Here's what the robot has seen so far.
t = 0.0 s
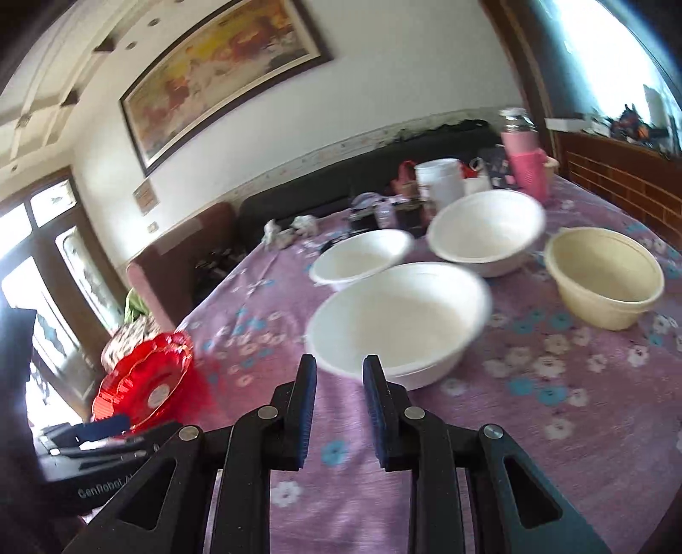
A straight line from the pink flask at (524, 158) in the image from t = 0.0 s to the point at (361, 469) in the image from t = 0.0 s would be 0.49 meters long.
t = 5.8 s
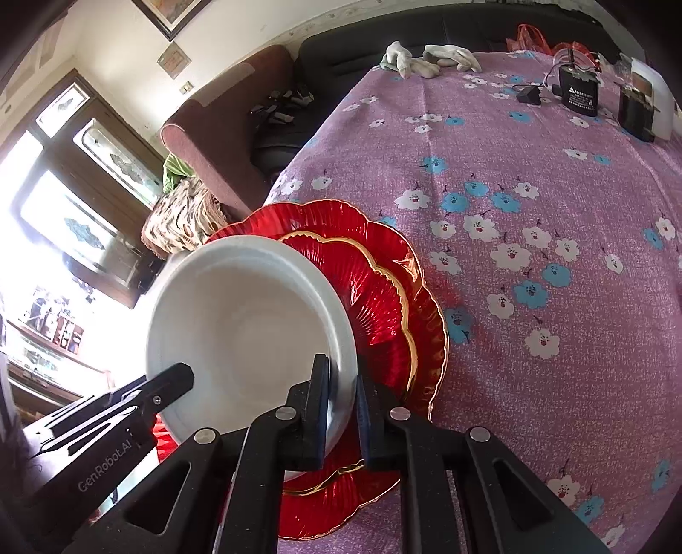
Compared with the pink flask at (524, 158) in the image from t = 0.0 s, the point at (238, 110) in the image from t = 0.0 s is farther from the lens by 1.14 meters.
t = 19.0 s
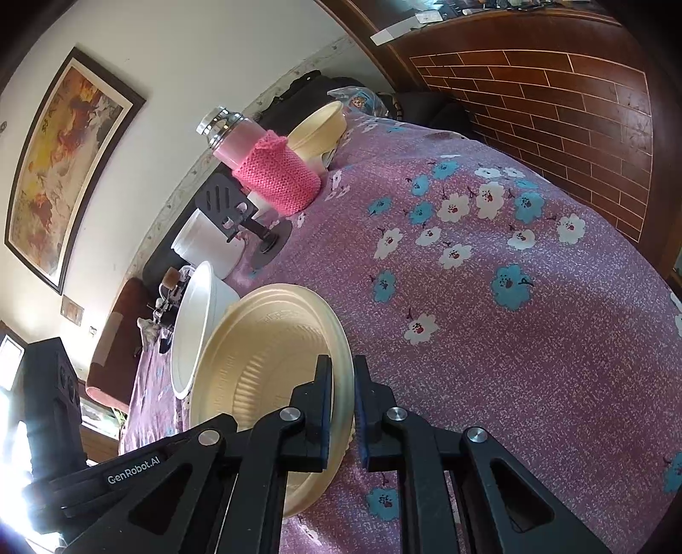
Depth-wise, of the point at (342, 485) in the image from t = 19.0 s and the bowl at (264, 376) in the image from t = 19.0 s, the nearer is the point at (342, 485) in the image from t = 19.0 s.
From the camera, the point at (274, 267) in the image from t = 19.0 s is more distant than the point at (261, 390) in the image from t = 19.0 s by 0.11 meters.
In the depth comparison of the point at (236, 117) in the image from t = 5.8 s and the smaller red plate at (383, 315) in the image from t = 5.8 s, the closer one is the smaller red plate at (383, 315) in the image from t = 5.8 s.
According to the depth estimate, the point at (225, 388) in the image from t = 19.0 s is 0.19 meters from the camera.
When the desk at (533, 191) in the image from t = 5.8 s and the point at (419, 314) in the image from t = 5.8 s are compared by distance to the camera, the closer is the point at (419, 314) in the image from t = 5.8 s.
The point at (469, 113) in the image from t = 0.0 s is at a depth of 1.25 meters.
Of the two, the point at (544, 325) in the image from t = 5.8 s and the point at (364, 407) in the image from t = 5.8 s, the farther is the point at (544, 325) in the image from t = 5.8 s.
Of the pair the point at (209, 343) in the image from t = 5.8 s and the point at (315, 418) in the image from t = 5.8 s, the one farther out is the point at (209, 343) in the image from t = 5.8 s.
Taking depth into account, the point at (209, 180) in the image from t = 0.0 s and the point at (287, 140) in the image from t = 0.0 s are 0.74 meters apart.
